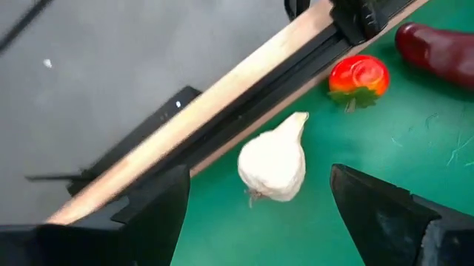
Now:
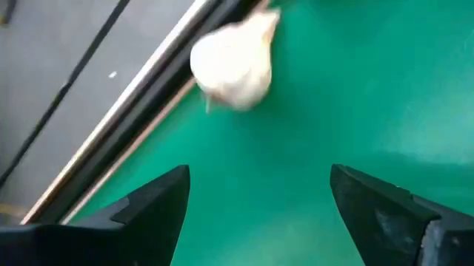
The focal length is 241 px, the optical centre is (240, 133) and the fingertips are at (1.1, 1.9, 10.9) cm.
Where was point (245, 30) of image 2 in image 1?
[281, 134]
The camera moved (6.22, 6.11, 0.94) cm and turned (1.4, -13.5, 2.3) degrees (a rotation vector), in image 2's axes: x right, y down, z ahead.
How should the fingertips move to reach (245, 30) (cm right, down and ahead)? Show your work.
Match in image 1: (281, 134)
Lens distortion: small
With the camera's turn undone = (281, 134) rotated by (-1.4, 13.5, -2.3) degrees = (343, 137)
Shift in y = 137 − 30 = 107 px
Pixels from centre = 137 − 133 = 4 px
Depth = (focal length × move down − pixels from centre × move ahead) ÷ shift = (241 × 6.11 − 4 × 0.94) ÷ 107 = (1472.51 − 3.76) ÷ 107 = 1468.75 ÷ 107 = 13.7 cm
Right of the camera = (x − centre x) × depth ÷ focal length = (245 − 240) × 13.7 ÷ 241 = 0.3 cm
Down from the camera = (y − centre y) × depth ÷ focal length = (30 − 133) × 13.7 ÷ 241 = -5.9 cm
From the fingertips = (right, down, depth) − fingertips = (0.3, -5.9, 13.7) − (1.1, 1.9, 10.9) = (-0.8, -7.8, 2.8) cm
If I closed now, would that point be between the fingertips? no
